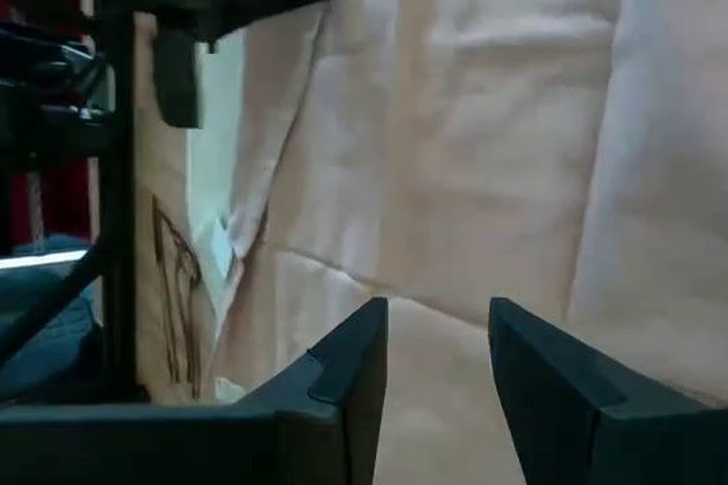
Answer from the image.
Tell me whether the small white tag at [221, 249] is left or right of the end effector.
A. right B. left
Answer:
B
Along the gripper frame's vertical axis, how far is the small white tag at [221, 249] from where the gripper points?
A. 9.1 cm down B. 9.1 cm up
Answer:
A
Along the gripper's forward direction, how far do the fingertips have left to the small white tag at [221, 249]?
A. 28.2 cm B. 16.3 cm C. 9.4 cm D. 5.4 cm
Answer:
A
